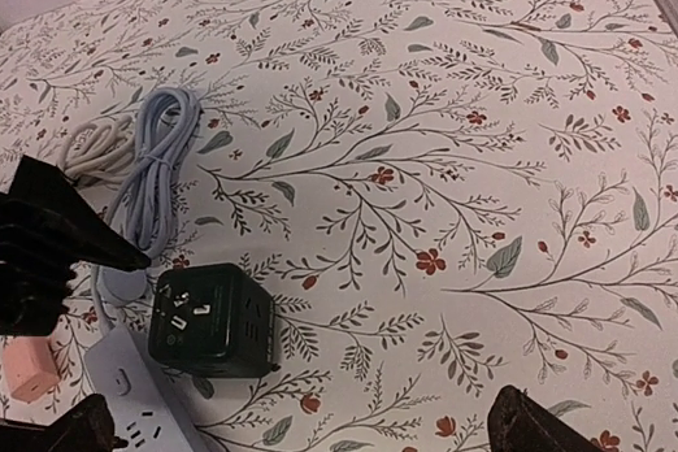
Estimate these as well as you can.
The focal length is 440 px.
After mirroring the image top-to-bottom, on which side of the gripper, right or left, would the black plug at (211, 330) sit? left
Relative to the black plug, is the camera's pointing error a leftward one? no
